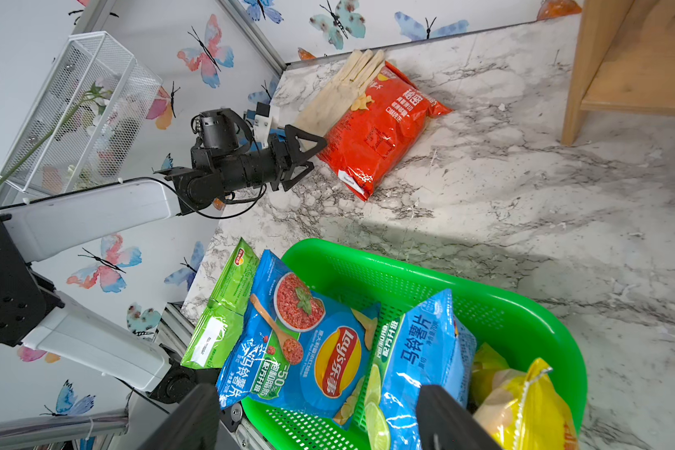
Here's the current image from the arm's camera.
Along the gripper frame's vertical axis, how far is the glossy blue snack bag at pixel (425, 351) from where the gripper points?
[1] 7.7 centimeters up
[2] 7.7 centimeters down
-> 2
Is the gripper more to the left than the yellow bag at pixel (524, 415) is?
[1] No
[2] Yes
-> 2
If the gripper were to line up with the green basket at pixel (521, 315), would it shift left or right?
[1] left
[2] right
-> 2
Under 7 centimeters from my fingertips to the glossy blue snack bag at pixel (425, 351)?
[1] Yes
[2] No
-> 2
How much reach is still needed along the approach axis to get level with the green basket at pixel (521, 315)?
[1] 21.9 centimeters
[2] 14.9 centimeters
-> 2
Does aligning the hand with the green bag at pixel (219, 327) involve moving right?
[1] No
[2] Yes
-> 1
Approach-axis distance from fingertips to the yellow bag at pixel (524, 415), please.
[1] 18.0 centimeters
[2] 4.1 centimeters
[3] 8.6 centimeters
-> 2
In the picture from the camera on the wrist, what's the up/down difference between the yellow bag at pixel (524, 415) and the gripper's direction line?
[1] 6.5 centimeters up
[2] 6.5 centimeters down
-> 2
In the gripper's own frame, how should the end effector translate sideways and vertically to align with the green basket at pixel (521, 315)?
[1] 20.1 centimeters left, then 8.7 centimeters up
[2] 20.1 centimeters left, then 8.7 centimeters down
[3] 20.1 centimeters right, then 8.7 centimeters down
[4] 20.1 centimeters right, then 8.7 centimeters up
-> 3
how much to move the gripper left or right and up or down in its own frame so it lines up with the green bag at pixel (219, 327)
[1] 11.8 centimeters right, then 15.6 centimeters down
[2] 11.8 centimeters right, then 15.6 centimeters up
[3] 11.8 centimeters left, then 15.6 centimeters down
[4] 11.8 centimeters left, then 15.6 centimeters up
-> 3
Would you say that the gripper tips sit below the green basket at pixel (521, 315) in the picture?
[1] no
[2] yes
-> 2
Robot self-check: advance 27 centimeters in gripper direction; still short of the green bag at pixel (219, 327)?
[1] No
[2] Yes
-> 1
